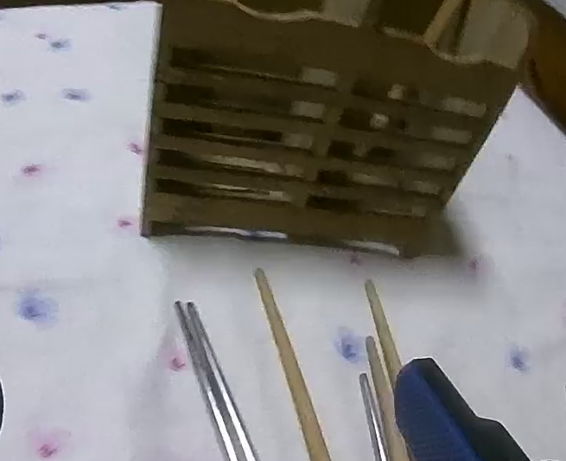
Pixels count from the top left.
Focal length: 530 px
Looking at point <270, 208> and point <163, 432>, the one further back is point <270, 208>.
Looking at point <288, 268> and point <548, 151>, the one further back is point <548, 151>.
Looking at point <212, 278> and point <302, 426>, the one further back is point <212, 278>.
